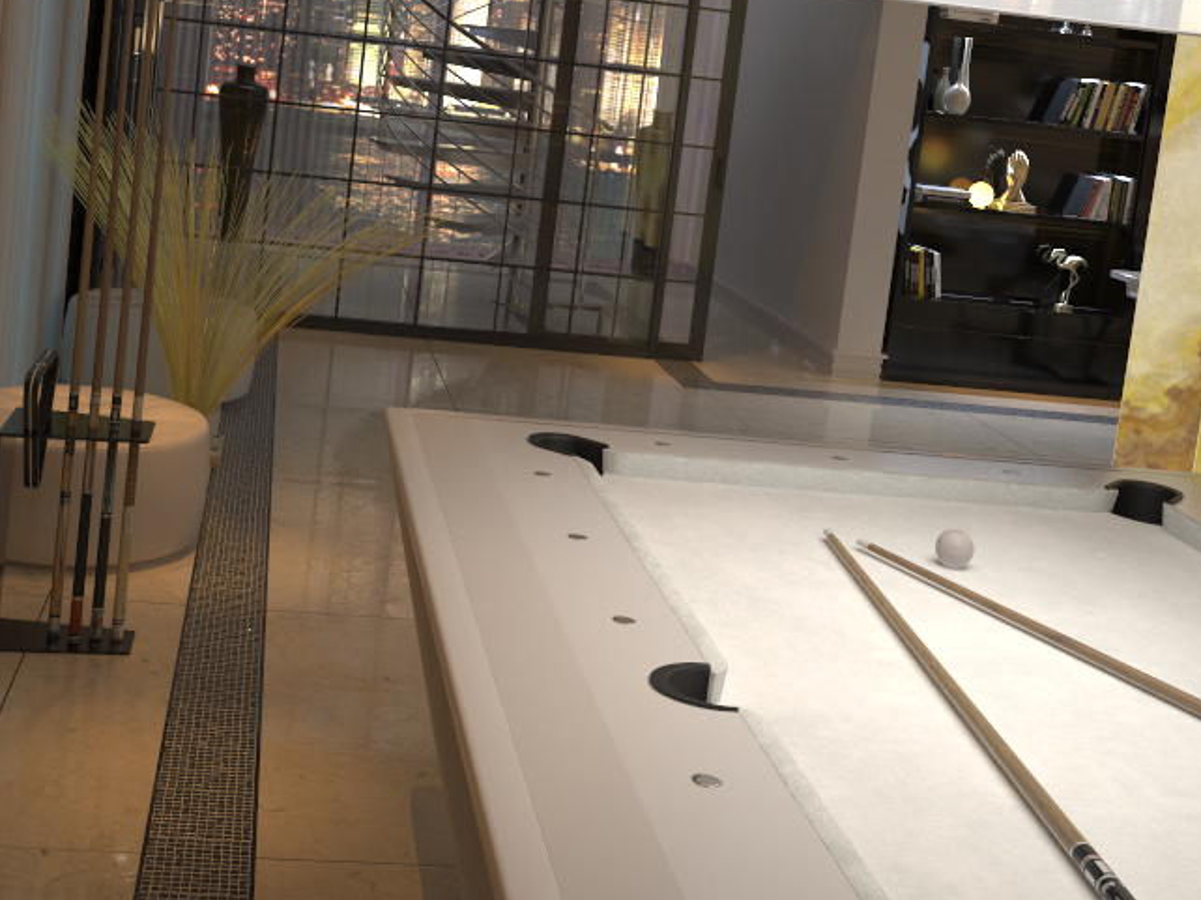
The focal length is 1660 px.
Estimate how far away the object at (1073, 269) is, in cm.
873.4
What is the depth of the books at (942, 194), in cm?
856.3
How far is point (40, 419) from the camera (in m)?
3.756
